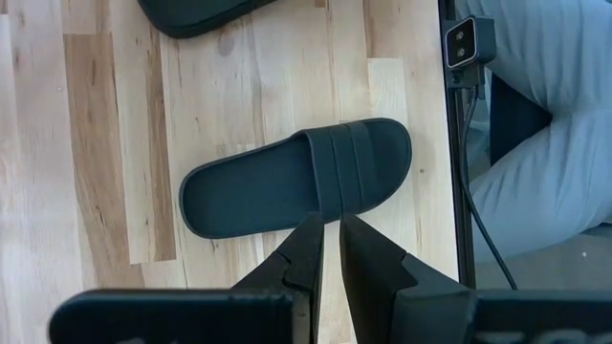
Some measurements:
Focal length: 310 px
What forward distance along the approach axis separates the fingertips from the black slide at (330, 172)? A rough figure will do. 0.17 m.
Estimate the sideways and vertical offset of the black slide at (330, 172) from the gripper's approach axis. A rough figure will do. Right: 0.01 m / down: 0.04 m.
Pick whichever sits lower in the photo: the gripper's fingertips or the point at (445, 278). The point at (445, 278).
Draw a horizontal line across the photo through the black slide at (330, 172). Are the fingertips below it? Yes.
